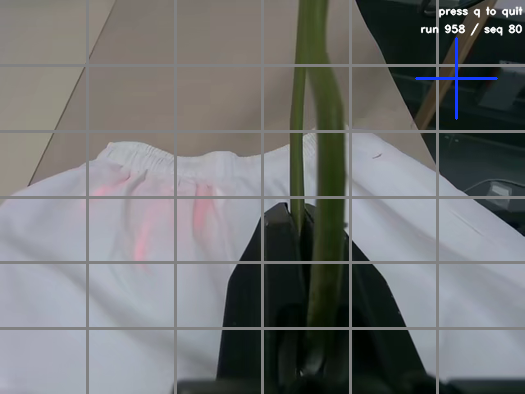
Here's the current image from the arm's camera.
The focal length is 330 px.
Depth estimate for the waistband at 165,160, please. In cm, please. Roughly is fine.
31 centimeters.

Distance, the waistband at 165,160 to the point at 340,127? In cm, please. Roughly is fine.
26 centimeters.

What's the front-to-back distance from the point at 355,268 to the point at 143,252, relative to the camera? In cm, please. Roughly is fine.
19 centimeters.

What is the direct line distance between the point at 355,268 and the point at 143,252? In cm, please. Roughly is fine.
22 centimeters.

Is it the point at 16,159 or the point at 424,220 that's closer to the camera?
The point at 424,220.

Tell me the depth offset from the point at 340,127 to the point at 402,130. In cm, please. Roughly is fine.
29 centimeters.

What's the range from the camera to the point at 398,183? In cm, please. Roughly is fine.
28 centimeters.

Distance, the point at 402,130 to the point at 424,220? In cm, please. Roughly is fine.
13 centimeters.

